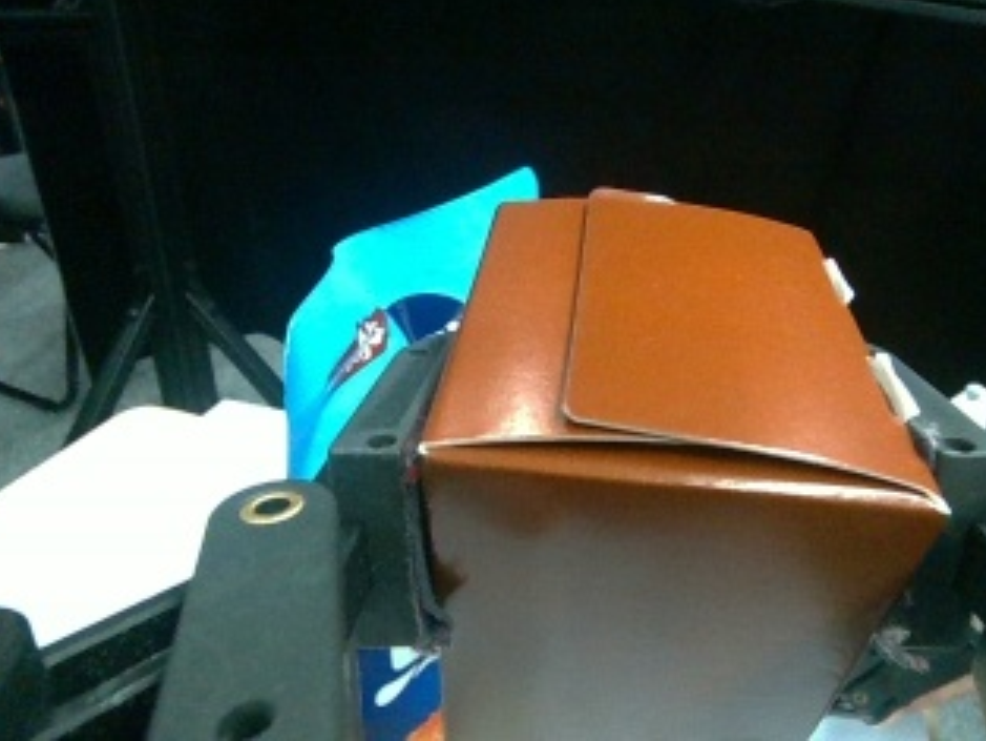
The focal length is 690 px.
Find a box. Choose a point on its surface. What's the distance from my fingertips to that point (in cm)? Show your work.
Where the fingertips would meet: at (634, 375), depth: about 11.2 cm
Box: at (682, 496), depth: about 6.9 cm
Forward = object depth - fingertip depth = 6.9 - 11.2 = -4.3 cm
Right of the fingertips: about 0.1 cm
Down from the fingertips: about 1.2 cm
Straight-line distance = sqrt(forward^2 + right^2 + down^2) = sqrt((-4.3)^2 + 0.1^2 + 1.2^2) = 4.5 cm
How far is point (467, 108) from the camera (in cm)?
111.3
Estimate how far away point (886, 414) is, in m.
0.080
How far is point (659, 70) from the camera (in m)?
0.997
